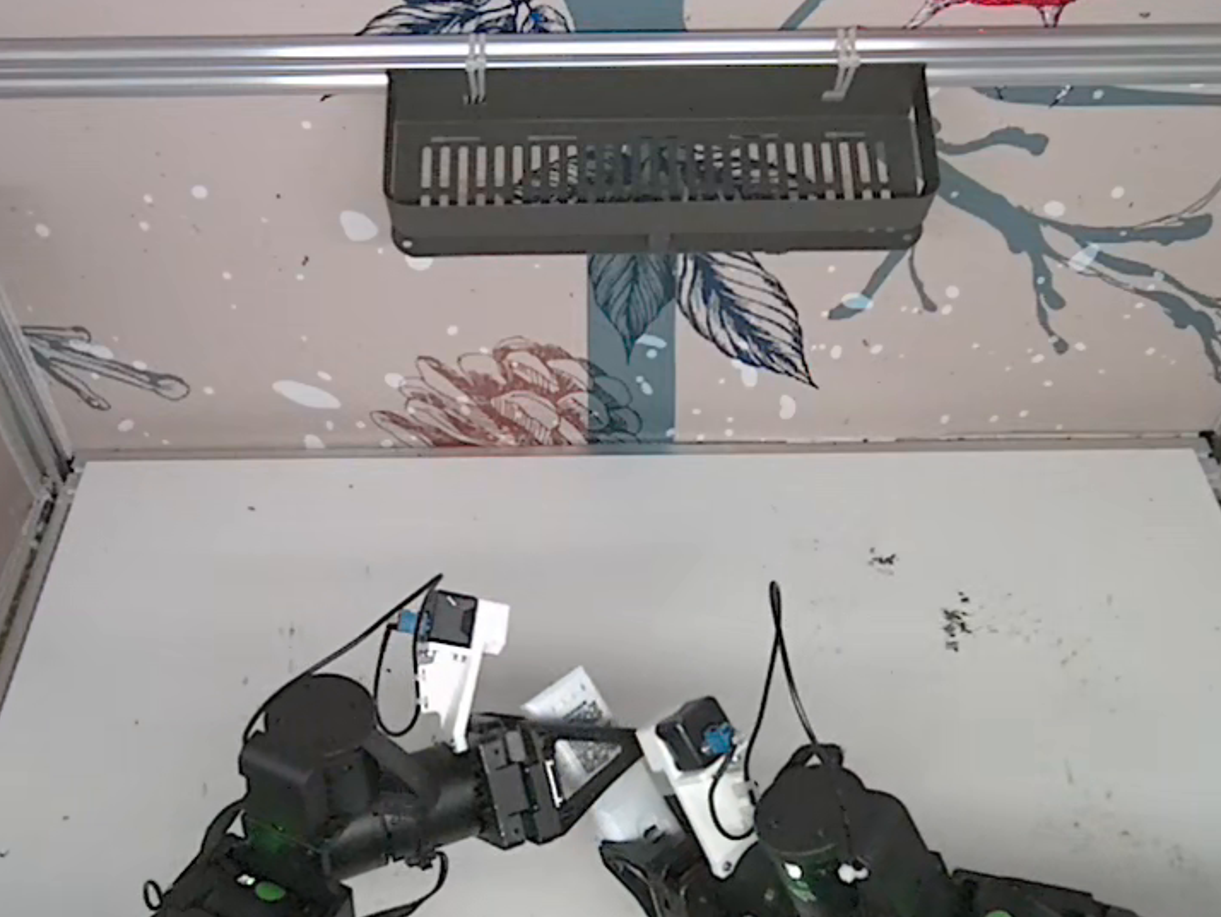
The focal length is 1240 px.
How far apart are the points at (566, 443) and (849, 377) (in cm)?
29.5
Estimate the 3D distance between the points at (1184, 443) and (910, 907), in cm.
87.7
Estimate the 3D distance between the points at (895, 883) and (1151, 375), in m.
0.838
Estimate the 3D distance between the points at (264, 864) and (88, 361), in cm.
74.1
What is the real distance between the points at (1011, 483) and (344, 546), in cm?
66.5
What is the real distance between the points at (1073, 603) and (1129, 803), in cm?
20.1
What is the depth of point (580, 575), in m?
1.154
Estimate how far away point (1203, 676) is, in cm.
106.6
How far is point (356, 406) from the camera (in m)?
1.266
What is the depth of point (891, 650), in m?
1.098
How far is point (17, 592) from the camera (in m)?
1.222
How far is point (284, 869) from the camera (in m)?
0.660
